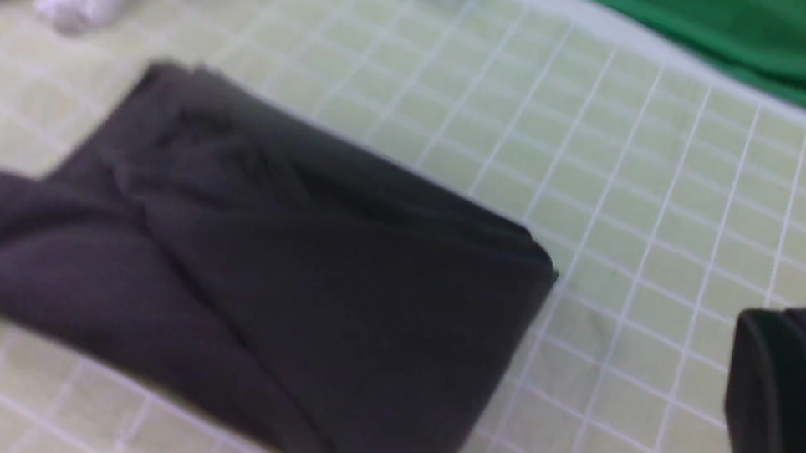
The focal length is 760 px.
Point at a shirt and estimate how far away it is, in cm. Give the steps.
Location: (256, 269)
Opposite edges: (55, 168), (498, 384)
Apparent span = sqrt((498 - 55)^2 + (384 - 168)^2) = 493 px
True span ≈ 33.5 cm
Depth = focal length * true span / apparent span = 760 * 33.5 / 493 = 51.6 cm
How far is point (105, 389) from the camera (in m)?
0.448
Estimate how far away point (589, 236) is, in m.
0.572
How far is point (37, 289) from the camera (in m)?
0.465
